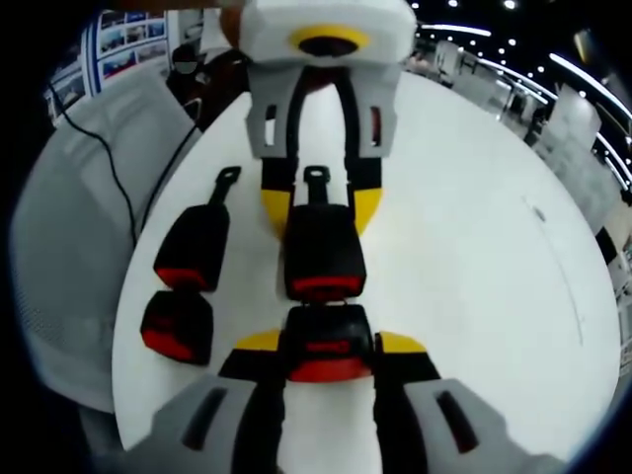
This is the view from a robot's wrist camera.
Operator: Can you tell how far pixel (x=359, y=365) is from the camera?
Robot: 10.1 cm
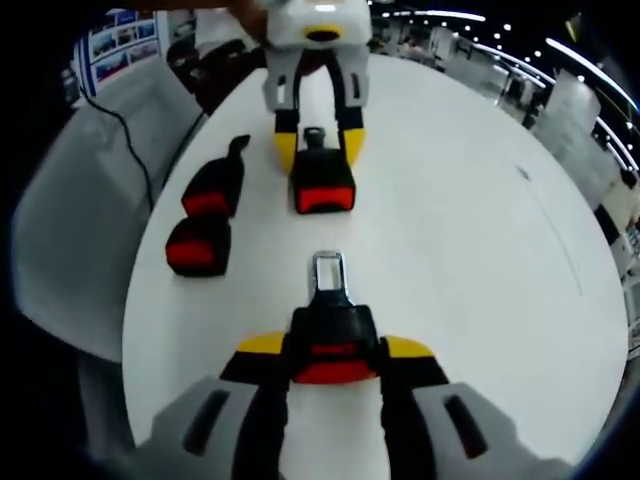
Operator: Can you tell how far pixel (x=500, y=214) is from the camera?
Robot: 20.1 cm
